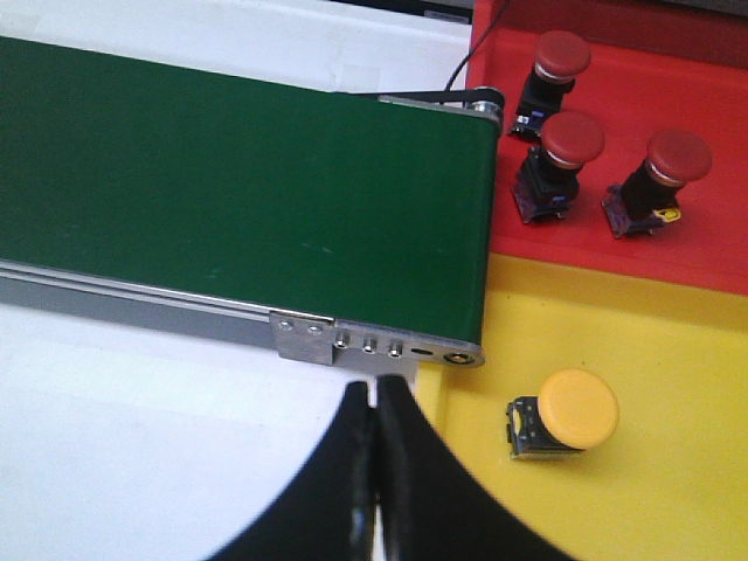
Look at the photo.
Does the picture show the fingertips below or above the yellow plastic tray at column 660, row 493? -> In the picture, the fingertips are above the yellow plastic tray at column 660, row 493.
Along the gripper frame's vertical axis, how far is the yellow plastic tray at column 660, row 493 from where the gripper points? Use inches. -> You'd move 6.6 in down.
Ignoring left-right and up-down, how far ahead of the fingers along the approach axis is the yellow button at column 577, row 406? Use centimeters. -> I'd say 13.7 cm.
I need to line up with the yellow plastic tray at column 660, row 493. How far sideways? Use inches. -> 6.4 in to the right, roughly.
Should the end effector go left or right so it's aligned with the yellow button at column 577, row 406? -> Right, as far as I can tell.
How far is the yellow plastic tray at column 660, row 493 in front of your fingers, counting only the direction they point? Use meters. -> It's 0.169 m.
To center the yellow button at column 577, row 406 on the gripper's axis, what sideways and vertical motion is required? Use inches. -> It's 3.7 in to the right and 3.4 in down in the gripper's frame.
